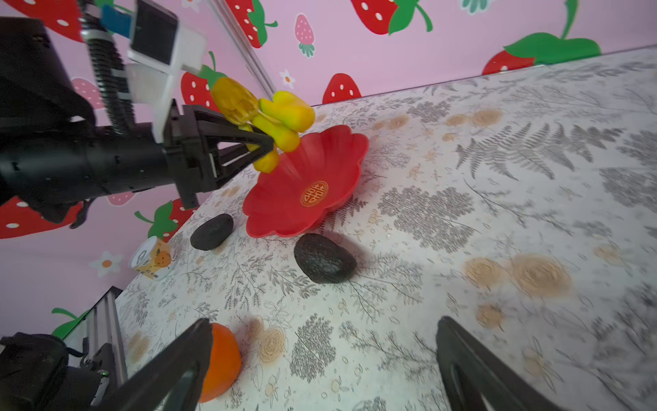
**Question:** How much does the wrist need to advance for the fingertips to be even with the avocado at [327, 263] in centimeters? Roughly is fine. Number only.
**Answer:** 15

**Question:** I'm teleoperating. How do I nudge the gripper in its own frame to get to the orange at [224, 354] in centimeters? Roughly is fine. Number only. Use signs: + is right and down and forward.
**Answer:** [-12, 19, 10]

**Question:** how far left or right do the fingers have to go to be in line with the red fruit bowl at [291, 200]
I need it in centimeters. Roughly is fine. Number only. Count right as positive.
**Answer:** -6

**Question:** By how much should the gripper move forward to bring its tips level with the red fruit bowl at [291, 200] in centimeters? Roughly is fine. Number only.
**Answer:** 35

